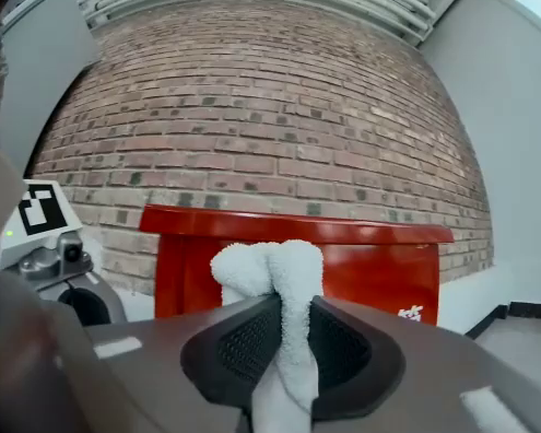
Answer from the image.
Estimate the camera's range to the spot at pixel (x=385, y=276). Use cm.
13.7 centimetres
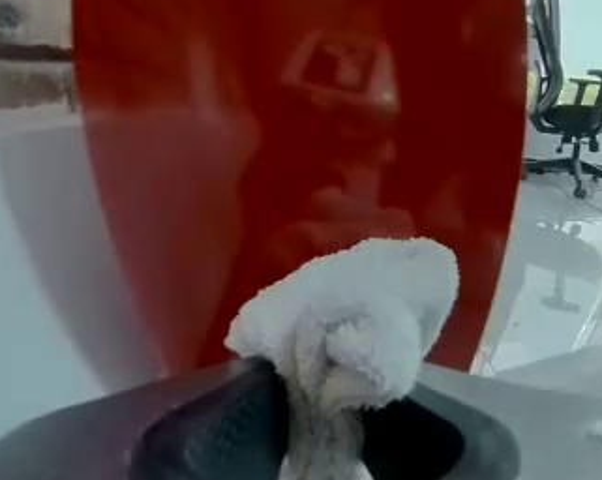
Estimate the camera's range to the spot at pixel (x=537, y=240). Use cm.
68.2 centimetres
